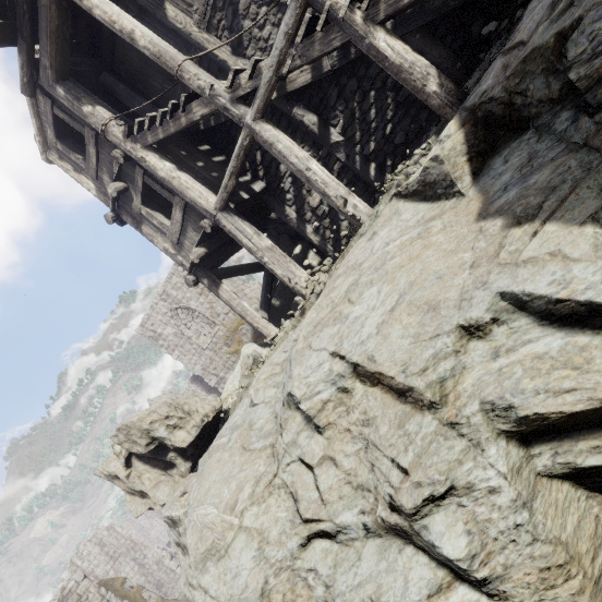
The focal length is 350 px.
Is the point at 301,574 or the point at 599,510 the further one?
the point at 301,574

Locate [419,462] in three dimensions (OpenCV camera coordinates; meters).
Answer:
(1.08, 1.47, 3.05)

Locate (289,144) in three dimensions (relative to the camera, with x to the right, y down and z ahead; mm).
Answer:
(-211, -3038, 6989)

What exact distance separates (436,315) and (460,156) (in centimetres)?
224

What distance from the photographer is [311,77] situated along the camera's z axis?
808cm

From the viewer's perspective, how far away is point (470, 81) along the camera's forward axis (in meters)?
6.01

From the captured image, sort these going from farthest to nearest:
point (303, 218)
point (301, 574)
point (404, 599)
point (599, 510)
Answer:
point (303, 218) → point (301, 574) → point (404, 599) → point (599, 510)

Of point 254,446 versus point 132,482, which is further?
point 132,482

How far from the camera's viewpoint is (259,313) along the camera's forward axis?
33.8ft

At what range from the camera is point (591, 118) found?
323 centimetres

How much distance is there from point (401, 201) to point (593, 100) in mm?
2322

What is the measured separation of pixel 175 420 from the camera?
7094 mm

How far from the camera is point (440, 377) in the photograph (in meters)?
3.14

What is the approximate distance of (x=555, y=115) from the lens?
3639mm

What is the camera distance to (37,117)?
31.9 feet

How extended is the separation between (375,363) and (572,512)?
2.07 m

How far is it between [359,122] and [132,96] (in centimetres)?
640

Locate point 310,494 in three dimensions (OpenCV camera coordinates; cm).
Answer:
(11, 233, 408)

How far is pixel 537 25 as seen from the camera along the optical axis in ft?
11.7

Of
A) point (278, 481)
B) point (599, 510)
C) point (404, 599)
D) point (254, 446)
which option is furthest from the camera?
point (254, 446)

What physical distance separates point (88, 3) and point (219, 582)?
34.0ft

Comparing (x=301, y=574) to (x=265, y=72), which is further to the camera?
(x=265, y=72)

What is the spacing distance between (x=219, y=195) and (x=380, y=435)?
6.64 m
